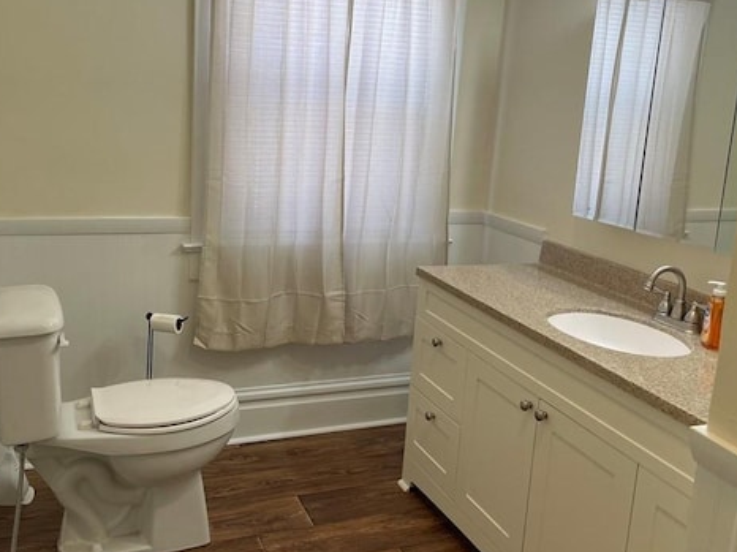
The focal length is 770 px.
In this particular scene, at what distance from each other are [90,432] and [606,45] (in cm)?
201

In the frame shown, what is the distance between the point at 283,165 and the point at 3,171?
95cm

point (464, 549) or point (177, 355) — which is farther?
point (177, 355)

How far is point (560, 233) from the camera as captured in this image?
2.84m

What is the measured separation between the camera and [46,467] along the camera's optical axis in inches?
85.8

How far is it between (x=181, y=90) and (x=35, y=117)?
49 cm

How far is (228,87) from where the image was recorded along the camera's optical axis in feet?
8.66

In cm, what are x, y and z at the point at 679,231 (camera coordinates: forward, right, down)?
(231, 91, -13)

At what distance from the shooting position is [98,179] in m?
2.63

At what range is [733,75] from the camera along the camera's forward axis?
2124 millimetres

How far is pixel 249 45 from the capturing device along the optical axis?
264 centimetres

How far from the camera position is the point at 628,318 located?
7.61 ft

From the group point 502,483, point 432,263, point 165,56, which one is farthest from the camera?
point 432,263

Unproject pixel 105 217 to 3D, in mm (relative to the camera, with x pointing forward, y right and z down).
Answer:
(2664, -929, -206)

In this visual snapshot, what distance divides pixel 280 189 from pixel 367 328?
681 mm

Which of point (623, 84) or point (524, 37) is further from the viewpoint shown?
point (524, 37)

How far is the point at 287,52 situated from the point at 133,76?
538mm

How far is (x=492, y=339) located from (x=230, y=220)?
3.50 ft

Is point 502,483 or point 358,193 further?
point 358,193

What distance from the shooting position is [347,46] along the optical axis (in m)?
2.76

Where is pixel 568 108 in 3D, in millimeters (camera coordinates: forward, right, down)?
(2769, 712, -599)

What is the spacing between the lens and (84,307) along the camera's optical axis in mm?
2725

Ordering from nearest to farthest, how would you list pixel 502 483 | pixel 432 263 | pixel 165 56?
pixel 502 483 < pixel 165 56 < pixel 432 263
